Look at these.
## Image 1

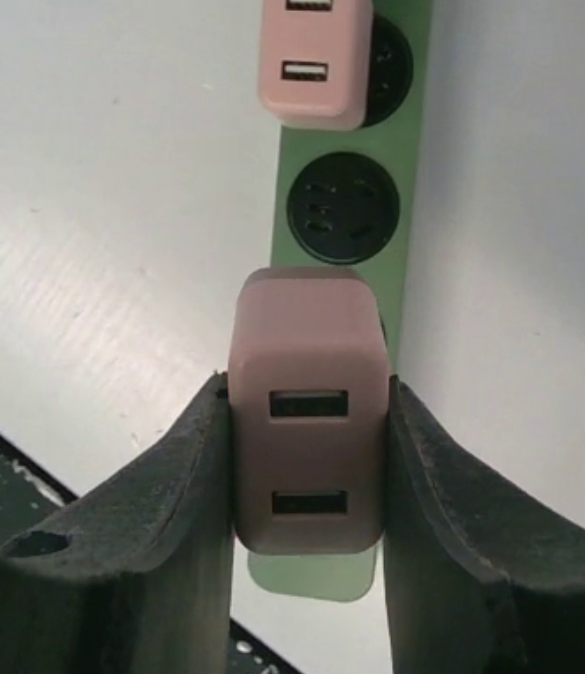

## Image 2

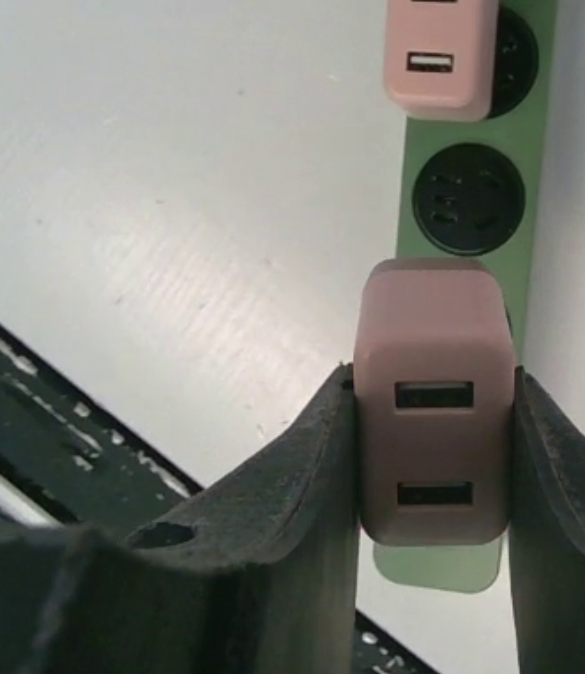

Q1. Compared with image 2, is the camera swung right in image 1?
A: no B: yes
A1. B

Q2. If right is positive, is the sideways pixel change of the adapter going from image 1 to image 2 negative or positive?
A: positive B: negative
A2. A

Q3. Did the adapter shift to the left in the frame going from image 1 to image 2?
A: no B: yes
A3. A

